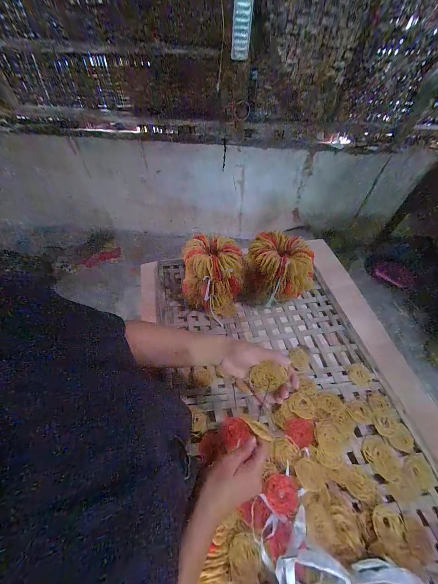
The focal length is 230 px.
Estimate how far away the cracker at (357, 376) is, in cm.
64.0
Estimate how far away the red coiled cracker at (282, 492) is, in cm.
46.8
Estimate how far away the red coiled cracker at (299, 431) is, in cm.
54.3
